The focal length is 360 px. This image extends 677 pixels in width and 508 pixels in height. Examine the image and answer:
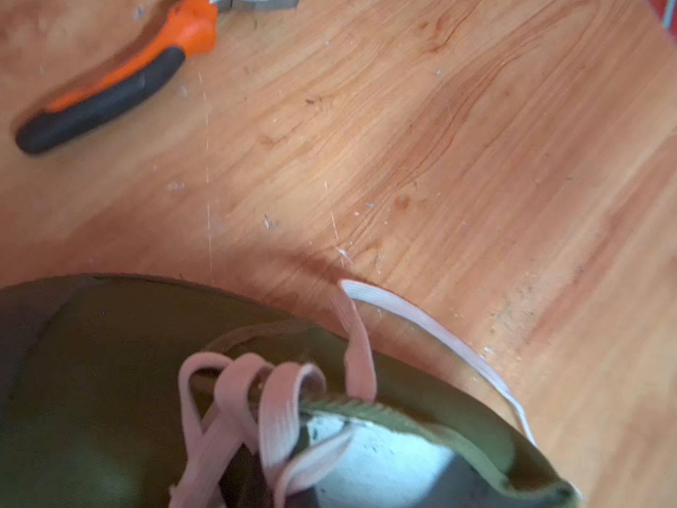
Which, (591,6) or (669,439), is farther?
(591,6)

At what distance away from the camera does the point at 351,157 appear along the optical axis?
207 mm

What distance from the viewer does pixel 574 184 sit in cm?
27.0

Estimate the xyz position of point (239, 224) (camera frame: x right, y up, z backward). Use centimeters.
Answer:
(-5.1, 1.4, -17.7)

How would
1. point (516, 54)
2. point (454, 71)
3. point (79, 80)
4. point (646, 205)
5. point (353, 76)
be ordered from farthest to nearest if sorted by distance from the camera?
point (646, 205), point (516, 54), point (454, 71), point (353, 76), point (79, 80)

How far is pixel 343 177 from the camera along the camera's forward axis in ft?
0.667

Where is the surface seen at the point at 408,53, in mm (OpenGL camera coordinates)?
(40, 113, -231)

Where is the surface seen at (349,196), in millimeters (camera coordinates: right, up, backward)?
(5, 29, -204)

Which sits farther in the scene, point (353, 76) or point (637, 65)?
point (637, 65)

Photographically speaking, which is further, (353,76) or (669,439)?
(669,439)

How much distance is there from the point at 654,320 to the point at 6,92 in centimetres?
40.4

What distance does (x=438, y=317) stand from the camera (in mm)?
216

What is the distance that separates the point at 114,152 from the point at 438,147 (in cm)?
18.0

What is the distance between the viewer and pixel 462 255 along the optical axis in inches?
8.98

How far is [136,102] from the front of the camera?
15.5 cm

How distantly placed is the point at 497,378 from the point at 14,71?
11.48 inches

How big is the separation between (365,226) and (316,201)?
3.1 centimetres

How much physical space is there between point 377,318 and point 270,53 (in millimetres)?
147

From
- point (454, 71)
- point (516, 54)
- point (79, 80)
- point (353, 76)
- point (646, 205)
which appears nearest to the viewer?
point (79, 80)

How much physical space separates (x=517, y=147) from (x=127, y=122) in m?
0.233

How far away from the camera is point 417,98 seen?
229 millimetres

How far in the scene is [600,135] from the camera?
286 mm

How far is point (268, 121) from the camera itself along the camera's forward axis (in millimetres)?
190
